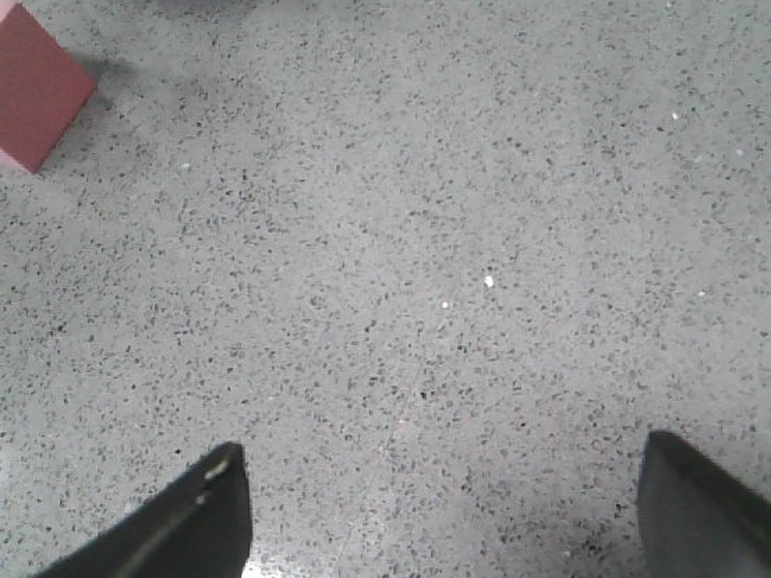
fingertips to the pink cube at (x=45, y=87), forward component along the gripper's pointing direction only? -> 261 mm
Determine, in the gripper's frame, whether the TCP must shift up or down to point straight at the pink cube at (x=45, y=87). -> up
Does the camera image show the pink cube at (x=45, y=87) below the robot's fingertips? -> no
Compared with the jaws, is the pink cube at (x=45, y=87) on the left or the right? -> left
